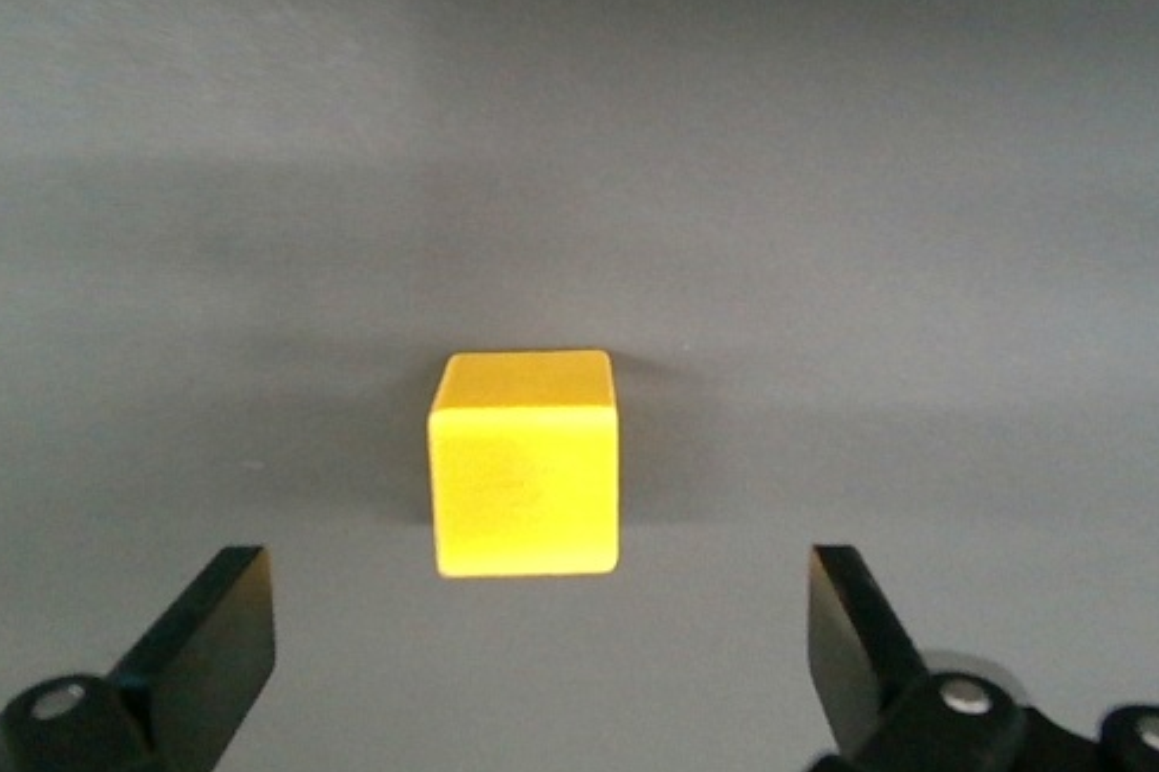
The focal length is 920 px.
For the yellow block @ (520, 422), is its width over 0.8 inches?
yes

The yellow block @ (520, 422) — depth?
I'd say 9.5 inches.

